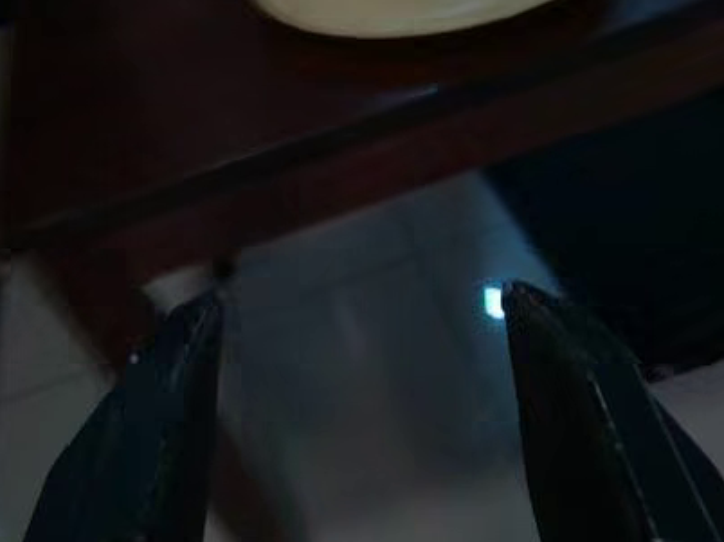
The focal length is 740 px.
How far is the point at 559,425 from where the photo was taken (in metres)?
0.089

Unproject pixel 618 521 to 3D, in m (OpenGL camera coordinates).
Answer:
(0.024, -0.024, -0.074)

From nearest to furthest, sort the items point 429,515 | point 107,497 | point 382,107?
point 107,497
point 382,107
point 429,515

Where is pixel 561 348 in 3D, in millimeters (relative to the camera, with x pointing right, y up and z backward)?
(24, -9, -91)

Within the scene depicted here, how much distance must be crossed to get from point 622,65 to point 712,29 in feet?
0.155

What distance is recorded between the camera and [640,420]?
0.078 metres

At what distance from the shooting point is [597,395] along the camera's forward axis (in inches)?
3.21

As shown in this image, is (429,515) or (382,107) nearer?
(382,107)

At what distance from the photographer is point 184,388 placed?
8.2cm

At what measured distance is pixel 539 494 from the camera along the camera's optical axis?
96mm

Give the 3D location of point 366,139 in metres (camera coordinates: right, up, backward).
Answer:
(0.002, 0.064, -0.356)

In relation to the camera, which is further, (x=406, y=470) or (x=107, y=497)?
(x=406, y=470)

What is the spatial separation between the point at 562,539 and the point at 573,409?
0.59 inches

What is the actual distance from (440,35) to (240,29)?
125mm

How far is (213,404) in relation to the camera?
0.097 metres

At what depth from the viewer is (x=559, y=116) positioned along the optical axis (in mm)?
378

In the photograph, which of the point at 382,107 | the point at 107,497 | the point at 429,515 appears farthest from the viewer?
the point at 429,515

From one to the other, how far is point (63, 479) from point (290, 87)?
324 millimetres

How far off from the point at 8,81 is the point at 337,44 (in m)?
0.204

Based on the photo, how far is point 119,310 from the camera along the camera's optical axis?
39.4 centimetres

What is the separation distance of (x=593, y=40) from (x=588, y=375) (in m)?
0.312

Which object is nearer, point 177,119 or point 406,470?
point 177,119

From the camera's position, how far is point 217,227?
372mm
